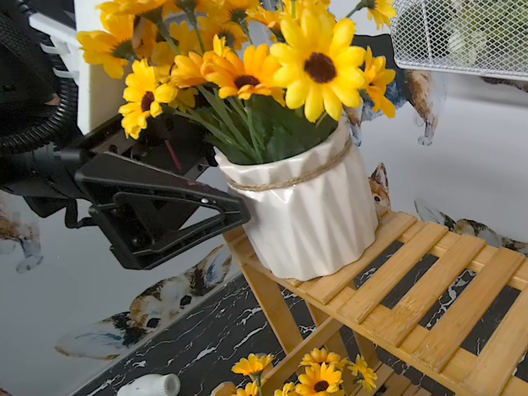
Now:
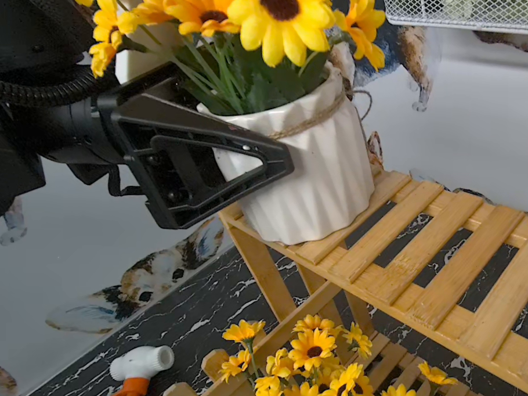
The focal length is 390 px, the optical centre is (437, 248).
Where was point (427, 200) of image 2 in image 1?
[433, 241]
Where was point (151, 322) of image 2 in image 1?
[158, 349]
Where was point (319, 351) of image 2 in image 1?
[326, 385]
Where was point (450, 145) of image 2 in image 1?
[454, 177]
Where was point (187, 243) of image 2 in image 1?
[195, 270]
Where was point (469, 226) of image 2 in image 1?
[472, 268]
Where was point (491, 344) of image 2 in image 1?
[493, 388]
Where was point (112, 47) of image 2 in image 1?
[148, 111]
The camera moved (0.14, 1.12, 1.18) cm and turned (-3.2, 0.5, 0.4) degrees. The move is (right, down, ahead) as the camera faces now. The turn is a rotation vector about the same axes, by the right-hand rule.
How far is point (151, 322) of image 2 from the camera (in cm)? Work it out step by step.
Same point in image 1: (158, 349)
Lens distortion: small, but non-square pixels can throw off triangulation
Depth by eye ≈ 61.7 cm
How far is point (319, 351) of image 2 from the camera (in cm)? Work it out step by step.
Same point in image 1: (326, 385)
Lens distortion: small, but non-square pixels can throw off triangulation
Depth by eye ≈ 31.7 cm
